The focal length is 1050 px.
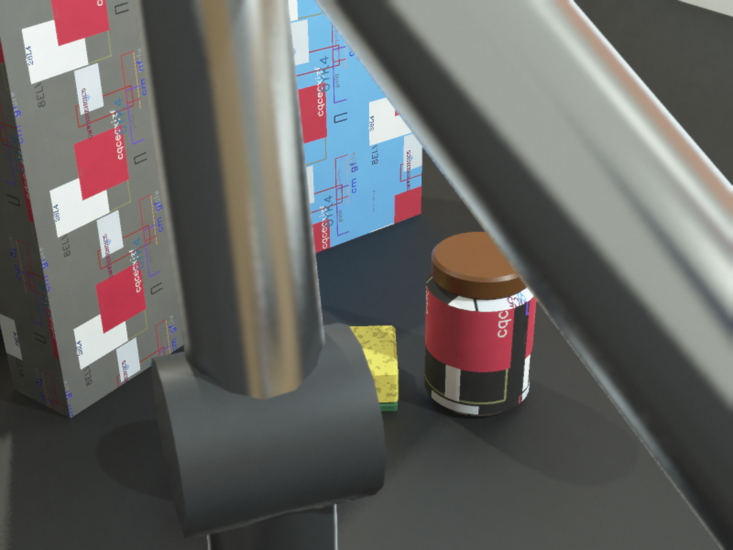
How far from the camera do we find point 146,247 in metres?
0.666

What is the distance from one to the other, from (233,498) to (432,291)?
286 millimetres

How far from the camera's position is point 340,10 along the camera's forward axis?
269mm

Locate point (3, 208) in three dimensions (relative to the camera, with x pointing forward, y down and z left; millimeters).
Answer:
(598, -38, 208)

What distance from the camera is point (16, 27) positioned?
54.0 cm

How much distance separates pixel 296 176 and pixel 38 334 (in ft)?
1.095

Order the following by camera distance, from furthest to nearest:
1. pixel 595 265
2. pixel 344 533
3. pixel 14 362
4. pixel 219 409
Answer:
pixel 14 362, pixel 344 533, pixel 219 409, pixel 595 265

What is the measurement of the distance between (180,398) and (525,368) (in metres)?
0.327

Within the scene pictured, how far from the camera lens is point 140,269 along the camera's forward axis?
2.189ft

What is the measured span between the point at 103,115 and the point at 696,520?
403 millimetres

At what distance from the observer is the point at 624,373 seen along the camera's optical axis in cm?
22.7

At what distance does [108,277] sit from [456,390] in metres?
0.225

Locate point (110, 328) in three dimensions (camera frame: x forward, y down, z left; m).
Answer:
(0.660, 0.034, 0.162)

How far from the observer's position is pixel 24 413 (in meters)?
0.658

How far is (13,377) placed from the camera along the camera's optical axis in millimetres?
674

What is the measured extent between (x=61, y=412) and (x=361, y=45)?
0.456m

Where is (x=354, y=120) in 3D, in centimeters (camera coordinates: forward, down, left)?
(81.1, -12.0, 1.0)

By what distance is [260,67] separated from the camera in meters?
0.339

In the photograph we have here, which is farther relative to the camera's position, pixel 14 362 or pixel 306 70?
pixel 306 70

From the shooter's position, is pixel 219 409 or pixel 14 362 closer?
pixel 219 409

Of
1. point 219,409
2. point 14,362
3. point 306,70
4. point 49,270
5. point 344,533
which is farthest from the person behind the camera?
point 306,70

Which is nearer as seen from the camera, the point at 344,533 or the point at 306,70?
the point at 344,533

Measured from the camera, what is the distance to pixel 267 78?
0.342 metres
